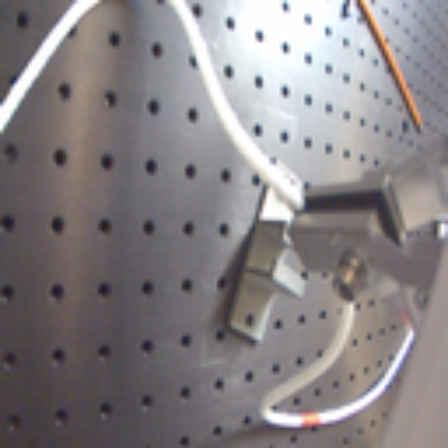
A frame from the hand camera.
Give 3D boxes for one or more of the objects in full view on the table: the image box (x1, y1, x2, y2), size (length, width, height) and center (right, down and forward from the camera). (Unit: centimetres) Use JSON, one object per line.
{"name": "metal bracket", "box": [231, 189, 304, 343], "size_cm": [7.2, 3.0, 2.9], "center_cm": [3.2, 2.1, 23.0]}

